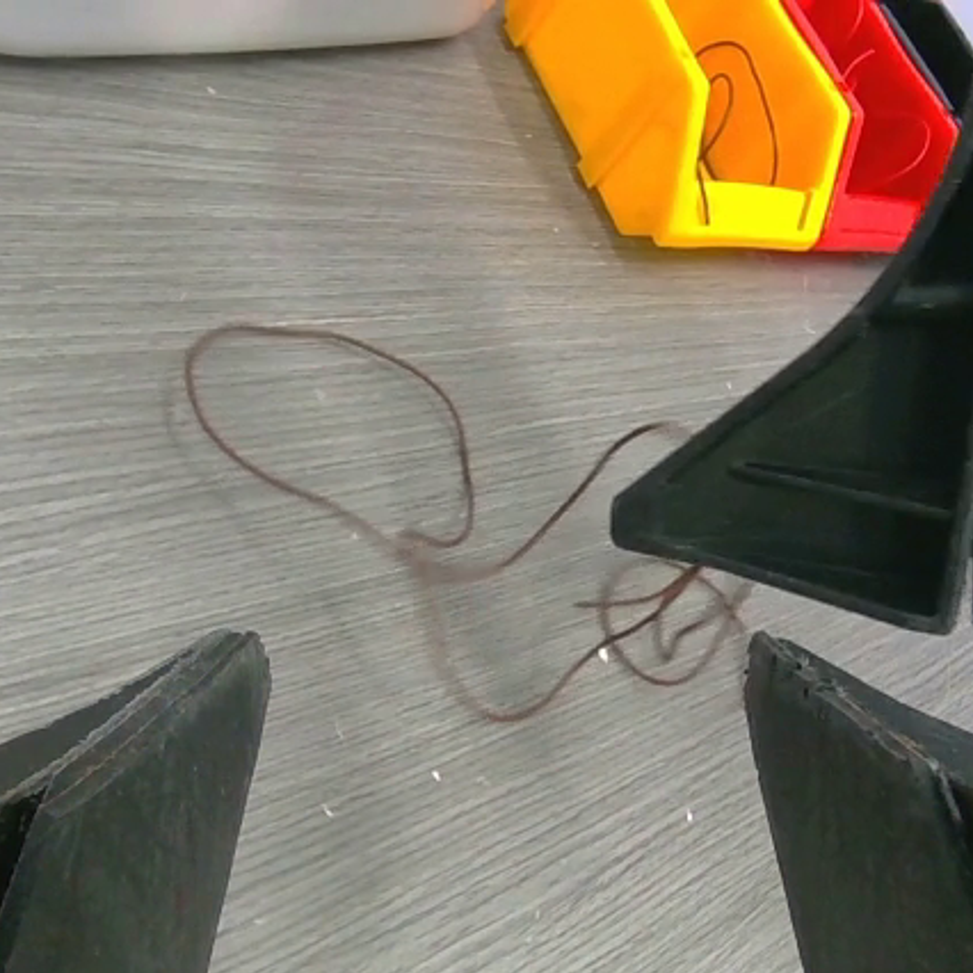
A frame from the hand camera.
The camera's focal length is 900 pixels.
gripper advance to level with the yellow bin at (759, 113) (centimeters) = 38.8
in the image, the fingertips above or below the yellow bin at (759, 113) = below
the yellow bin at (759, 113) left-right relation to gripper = right
